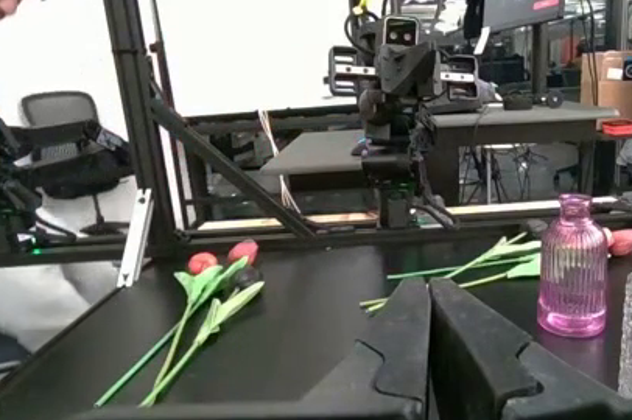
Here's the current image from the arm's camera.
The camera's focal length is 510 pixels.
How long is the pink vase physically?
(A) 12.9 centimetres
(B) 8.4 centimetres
A
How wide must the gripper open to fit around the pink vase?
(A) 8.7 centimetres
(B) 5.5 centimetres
B
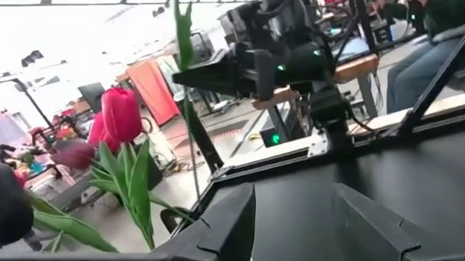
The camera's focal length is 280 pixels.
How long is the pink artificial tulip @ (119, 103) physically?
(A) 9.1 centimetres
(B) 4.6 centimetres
B
